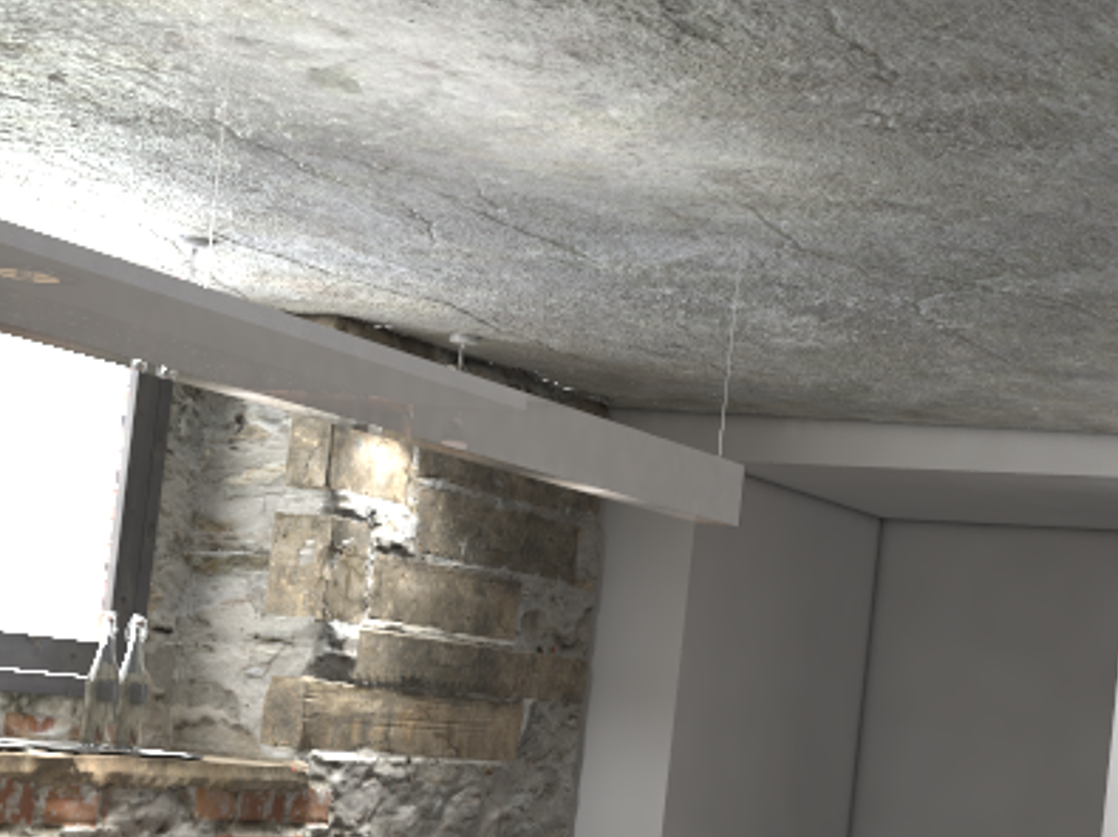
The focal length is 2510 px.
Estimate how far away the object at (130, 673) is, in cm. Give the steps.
Edges: (141, 613), (126, 751)
True size: about 30.2 cm
Apparent size = sqrt((141 - 126)^2 + (751 - 613)^2) = 139 px
Depth = focal length * true size / apparent size = 2510 * 30.2 / 139 = 545.3 cm
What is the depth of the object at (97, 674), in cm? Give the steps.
Edges: (116, 613), (87, 748)
True size: about 29.7 cm
Apparent size = sqrt((116 - 87)^2 + (748 - 613)^2) = 138 px
Depth = focal length * true size / apparent size = 2510 * 29.7 / 138 = 540.2 cm
